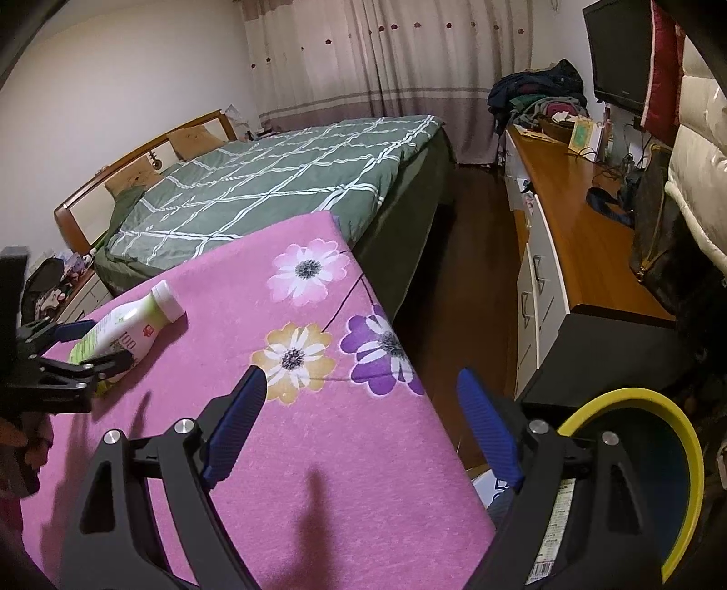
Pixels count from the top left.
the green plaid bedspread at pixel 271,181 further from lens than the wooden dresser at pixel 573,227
Yes
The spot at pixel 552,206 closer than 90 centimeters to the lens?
Yes
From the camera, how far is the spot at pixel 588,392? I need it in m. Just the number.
0.493
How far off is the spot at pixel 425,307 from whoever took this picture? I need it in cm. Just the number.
125.2
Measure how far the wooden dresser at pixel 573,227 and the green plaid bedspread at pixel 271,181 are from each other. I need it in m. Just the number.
1.084
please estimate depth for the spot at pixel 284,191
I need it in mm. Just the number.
915
